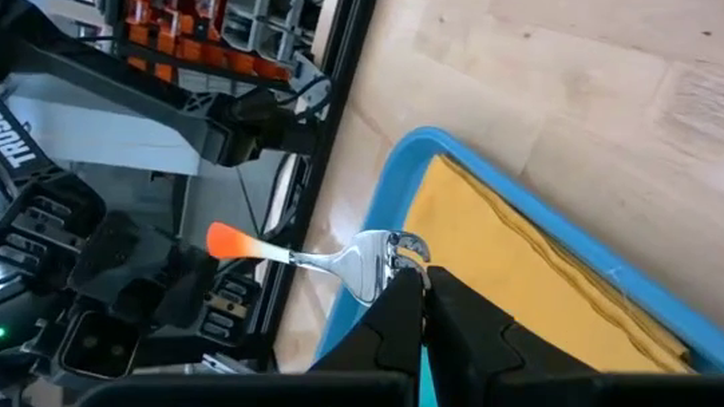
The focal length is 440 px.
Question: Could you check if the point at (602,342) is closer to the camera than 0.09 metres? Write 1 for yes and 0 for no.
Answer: 0

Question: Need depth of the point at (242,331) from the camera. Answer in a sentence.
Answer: The z-distance from the camera to the point at (242,331) is 36.8 centimetres.

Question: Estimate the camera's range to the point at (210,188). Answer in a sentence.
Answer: Measured from the camera, the point at (210,188) is 520.2 centimetres away.

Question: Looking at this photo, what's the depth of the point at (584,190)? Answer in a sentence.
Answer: Along the camera's viewing axis, the point at (584,190) is 24.5 centimetres out.

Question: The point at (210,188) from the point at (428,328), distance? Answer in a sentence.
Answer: A straight line from the point at (210,188) to the point at (428,328) would be 542.6 centimetres long.

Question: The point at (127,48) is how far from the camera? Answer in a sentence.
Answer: The point at (127,48) appears at a camera distance of 213.4 centimetres.

